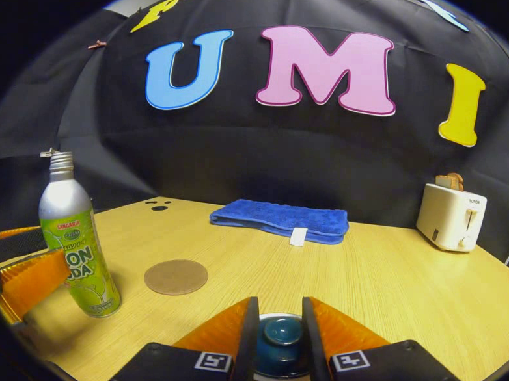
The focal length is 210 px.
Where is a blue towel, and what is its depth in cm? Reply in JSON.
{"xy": [276, 218], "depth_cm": 57.3}
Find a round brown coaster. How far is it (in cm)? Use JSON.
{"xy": [175, 277], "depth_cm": 26.8}
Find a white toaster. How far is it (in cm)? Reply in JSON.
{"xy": [452, 209], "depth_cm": 38.4}
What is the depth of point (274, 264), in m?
0.357
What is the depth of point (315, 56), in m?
0.410
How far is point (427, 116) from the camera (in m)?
0.427
